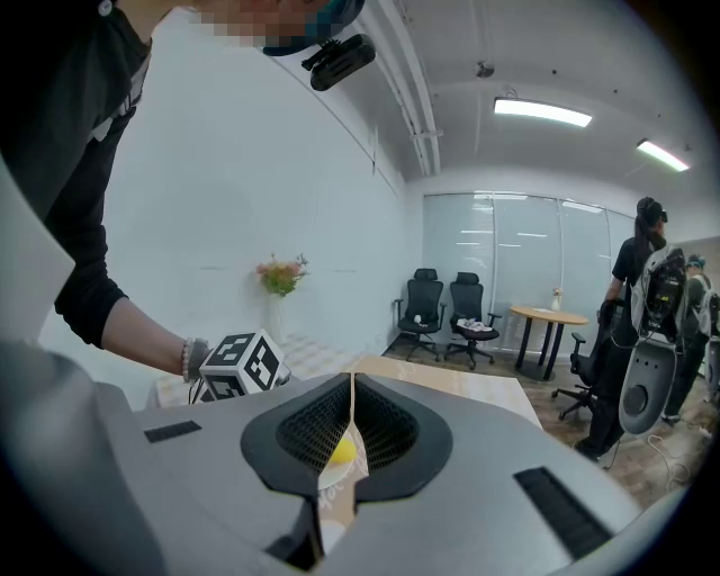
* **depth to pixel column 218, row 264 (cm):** 48.1
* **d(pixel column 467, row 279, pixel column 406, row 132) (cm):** 237.5
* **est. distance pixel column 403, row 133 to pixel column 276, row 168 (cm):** 248.7
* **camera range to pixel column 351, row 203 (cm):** 115.5
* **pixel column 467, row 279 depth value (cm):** 210.2
